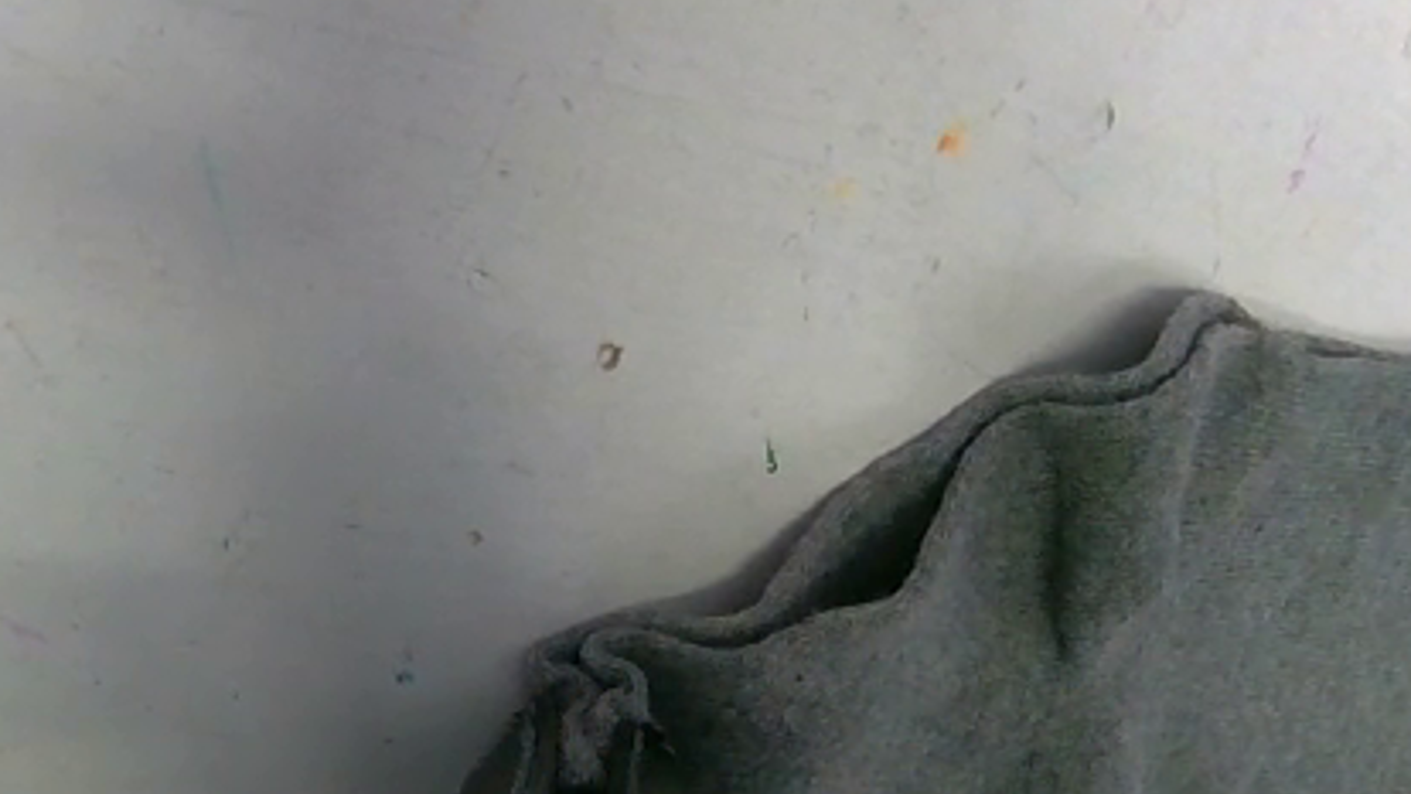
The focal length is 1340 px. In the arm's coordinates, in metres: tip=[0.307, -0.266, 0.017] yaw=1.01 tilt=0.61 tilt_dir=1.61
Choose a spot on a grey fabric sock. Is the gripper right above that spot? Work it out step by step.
Grey fabric sock: at (1259, 570)
Where the gripper would land: (561, 708)
Error right in the picture ≈ 0.112 m
Error up in the picture ≈ -0.007 m (measured in the arm's xy plane; from this camera angle, the point appears above the landing spot)
Picture right, in the arm's axes = (cos(yaw), sin(yaw)) = (cos(1.01), sin(1.01)) = (0.532, 0.847)
Picture up, in the arm's axes = (-sin(yaw), cos(yaw)) = (-0.847, 0.532)
Move = error right × picture right + error up × picture up = 0.112 × (0.532, 0.847) + (-0.007) × (-0.847, 0.532) = (0.066, 0.091) m
Goal = tip + move = (0.307, -0.266) + (0.066, 0.091) = (0.373, -0.175) m
Length of the move = √(0.066² + 0.091²) = 0.112 m
Lined up (within 0.02 m)? 0.112 ≥ 0.02, so no
